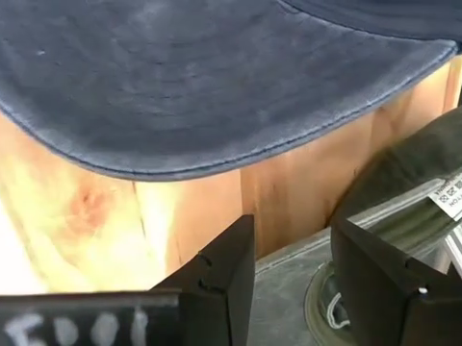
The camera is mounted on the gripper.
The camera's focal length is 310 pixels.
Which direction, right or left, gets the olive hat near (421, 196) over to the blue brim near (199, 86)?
left
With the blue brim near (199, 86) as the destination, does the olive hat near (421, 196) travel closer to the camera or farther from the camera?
closer
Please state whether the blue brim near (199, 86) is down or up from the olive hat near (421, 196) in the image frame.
up
